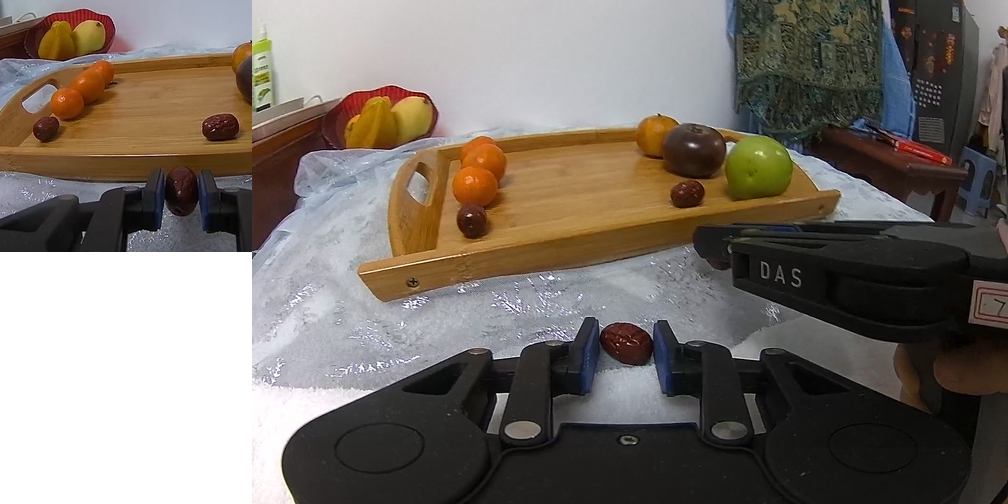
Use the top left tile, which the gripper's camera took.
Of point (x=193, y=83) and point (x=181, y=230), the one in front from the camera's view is point (x=181, y=230).
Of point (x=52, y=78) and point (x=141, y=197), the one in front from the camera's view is point (x=141, y=197).
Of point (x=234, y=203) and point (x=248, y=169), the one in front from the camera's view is point (x=234, y=203).
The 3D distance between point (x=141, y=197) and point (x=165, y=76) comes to 30.4 cm.
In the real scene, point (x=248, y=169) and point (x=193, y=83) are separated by 18.9 cm, point to point.
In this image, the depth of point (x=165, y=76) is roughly 39.1 cm.
